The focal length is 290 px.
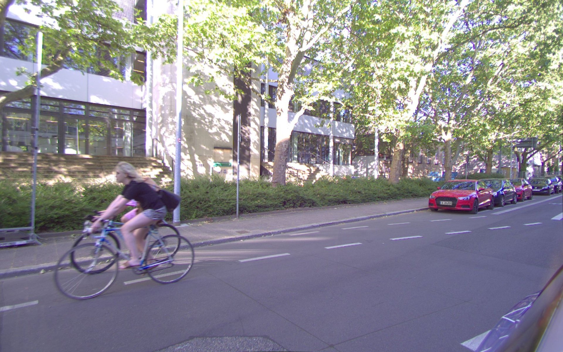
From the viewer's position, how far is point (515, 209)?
13.3 metres

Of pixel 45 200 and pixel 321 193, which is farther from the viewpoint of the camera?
pixel 321 193

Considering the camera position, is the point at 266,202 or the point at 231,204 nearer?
the point at 231,204

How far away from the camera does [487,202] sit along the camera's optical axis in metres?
13.0

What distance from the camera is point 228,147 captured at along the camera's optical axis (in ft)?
59.7

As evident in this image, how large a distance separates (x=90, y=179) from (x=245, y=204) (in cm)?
736

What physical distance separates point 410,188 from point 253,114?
10.8m

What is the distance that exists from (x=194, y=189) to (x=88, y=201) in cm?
311

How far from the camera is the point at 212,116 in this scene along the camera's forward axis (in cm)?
1764

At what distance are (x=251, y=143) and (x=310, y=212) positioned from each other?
9.70 metres

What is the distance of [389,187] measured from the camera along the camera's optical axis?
15865mm

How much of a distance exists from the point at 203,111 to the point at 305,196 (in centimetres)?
909

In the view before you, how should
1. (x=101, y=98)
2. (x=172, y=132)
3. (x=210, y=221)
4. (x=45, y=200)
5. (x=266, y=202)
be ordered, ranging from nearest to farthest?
(x=45, y=200)
(x=210, y=221)
(x=266, y=202)
(x=172, y=132)
(x=101, y=98)

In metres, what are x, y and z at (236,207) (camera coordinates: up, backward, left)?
(-1.10, -9.49, 1.33)

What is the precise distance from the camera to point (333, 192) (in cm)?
1285

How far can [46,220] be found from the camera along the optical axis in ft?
21.0

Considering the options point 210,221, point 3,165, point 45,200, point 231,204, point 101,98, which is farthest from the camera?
point 101,98

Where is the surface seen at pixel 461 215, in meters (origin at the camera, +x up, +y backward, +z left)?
(-1.59, -11.30, -7.12)

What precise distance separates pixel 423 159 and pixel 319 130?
30.9 metres

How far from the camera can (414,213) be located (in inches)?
467

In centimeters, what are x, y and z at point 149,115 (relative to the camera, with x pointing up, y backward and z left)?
(306, -1622, 714)

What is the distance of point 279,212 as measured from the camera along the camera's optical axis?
10.5 meters

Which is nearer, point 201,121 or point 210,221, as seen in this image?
point 210,221
